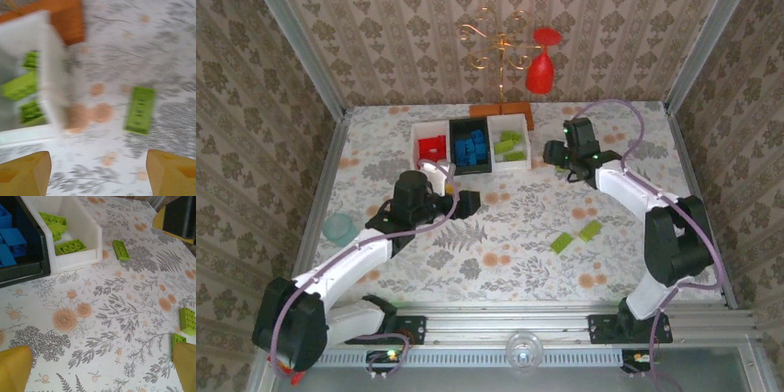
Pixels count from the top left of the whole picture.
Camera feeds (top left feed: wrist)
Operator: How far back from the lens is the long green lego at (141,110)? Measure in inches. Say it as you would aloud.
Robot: Nine inches.
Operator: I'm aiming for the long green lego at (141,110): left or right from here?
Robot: Right.
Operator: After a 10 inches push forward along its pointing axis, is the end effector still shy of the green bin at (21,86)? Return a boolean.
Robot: False
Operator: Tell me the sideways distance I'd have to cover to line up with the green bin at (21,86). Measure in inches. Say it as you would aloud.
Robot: Left by five inches.
